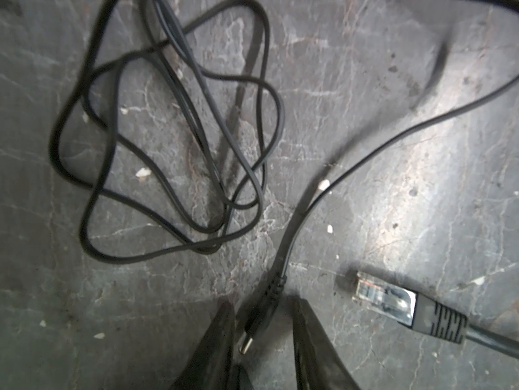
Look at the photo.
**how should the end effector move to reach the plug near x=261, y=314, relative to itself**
0mm to the left; 1mm up; 1mm forward.

